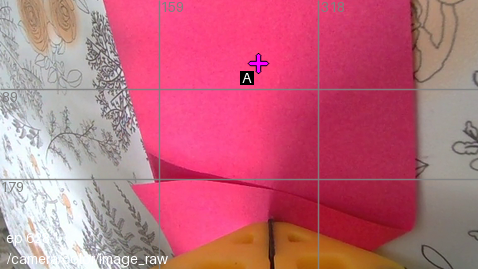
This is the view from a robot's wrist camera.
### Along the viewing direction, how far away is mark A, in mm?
Approx. 81 mm.

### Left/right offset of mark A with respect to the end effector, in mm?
Left: 3 mm.

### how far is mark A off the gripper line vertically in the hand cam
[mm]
Up: 49 mm.

